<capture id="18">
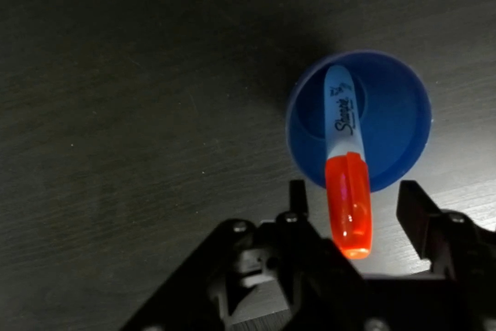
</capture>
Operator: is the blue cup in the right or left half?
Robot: right
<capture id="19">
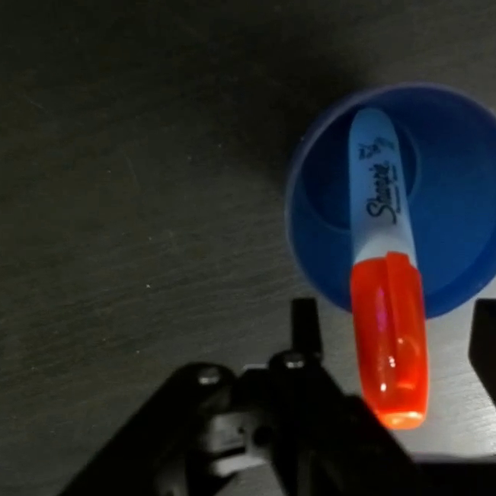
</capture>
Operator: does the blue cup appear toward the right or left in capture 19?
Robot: right
